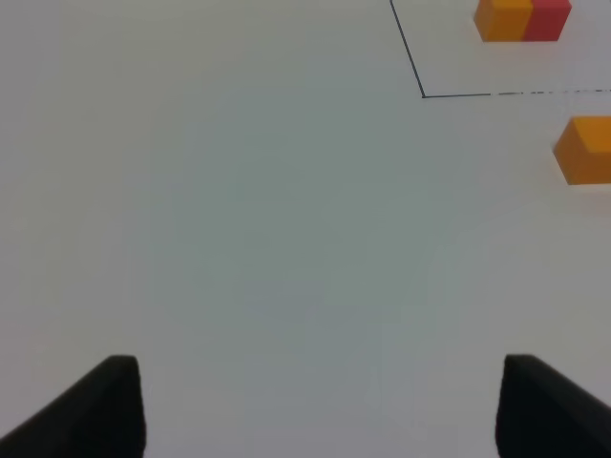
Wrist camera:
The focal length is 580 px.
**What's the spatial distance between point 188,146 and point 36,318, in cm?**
17.6 cm.

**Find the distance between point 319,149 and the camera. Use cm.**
47.6 cm.

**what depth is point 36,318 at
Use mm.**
375 mm.

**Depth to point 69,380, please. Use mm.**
348 mm.

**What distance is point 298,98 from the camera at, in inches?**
20.2 in.

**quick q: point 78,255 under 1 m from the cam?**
Yes.

